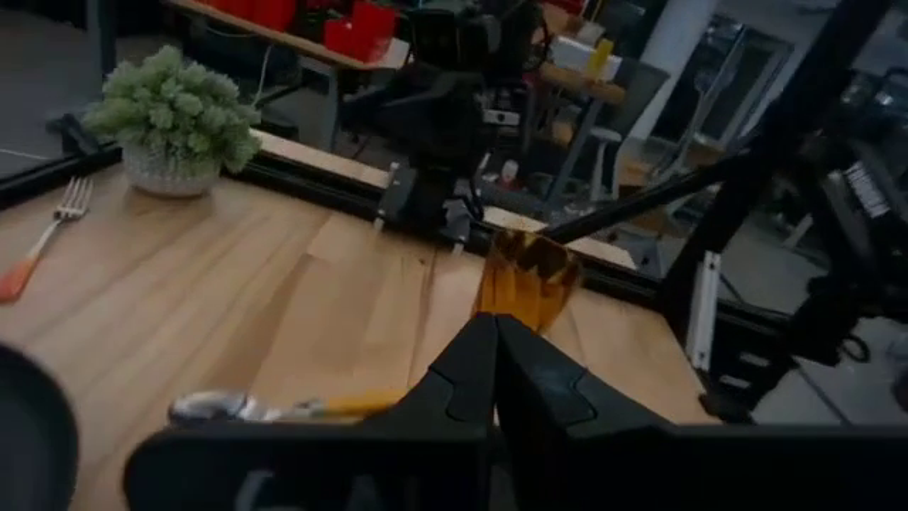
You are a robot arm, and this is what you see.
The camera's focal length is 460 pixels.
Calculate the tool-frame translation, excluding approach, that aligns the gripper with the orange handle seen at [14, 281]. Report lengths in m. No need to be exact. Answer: It's 0.35 m to the left and 0.08 m down.
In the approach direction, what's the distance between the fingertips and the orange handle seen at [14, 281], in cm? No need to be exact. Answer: Around 22 cm to go.
